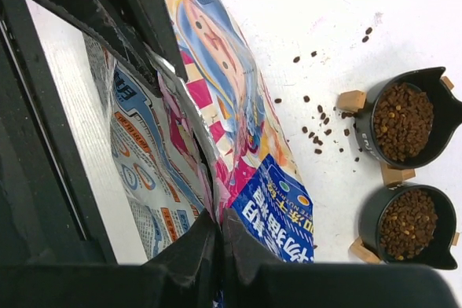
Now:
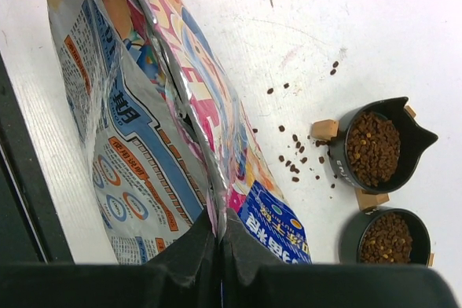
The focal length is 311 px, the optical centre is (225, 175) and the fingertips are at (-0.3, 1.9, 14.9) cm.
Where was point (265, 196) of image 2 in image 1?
[274, 172]
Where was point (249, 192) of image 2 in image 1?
[259, 166]
